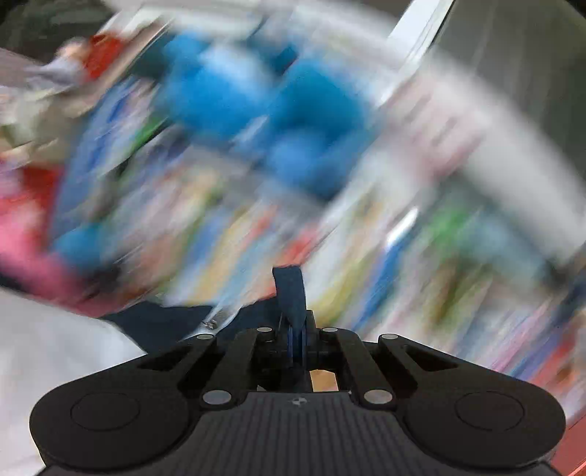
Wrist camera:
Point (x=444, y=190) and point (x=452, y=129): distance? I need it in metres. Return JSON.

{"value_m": 0.10}

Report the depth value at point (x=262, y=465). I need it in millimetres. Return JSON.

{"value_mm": 38}

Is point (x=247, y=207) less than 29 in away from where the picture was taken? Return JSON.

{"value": true}

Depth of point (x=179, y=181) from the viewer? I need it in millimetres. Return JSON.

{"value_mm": 303}

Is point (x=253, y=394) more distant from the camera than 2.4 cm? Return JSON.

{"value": true}

